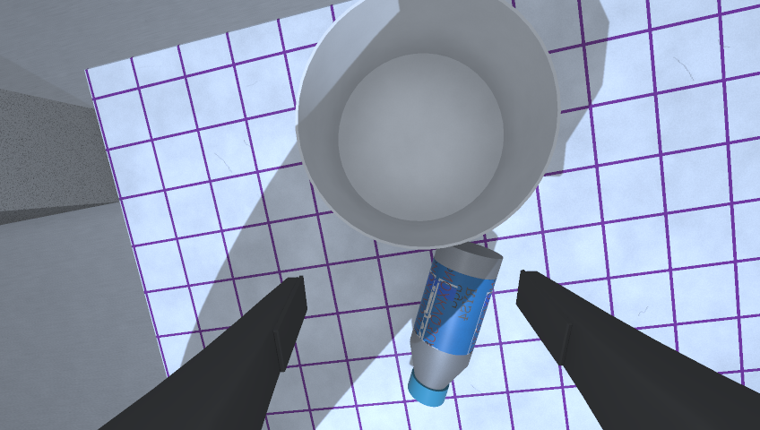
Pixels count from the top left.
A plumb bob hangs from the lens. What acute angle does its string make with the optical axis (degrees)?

Roughly 9 deg.

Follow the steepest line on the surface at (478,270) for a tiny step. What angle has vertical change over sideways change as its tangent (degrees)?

Roughly 10 deg.

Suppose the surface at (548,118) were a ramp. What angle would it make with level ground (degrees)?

Roughly 89 deg.

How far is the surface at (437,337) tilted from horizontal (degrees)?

Roughly 21 deg.

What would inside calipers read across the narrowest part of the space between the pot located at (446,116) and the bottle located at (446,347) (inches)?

Roughly 0.4 inches.

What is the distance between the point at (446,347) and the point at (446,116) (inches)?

Roughly 6.6 inches.

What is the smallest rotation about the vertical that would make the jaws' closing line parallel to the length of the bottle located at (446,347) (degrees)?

Roughly 74 deg.

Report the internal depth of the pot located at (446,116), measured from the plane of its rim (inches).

Roughly 3.1 inches.

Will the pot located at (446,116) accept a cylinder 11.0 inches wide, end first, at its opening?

No.

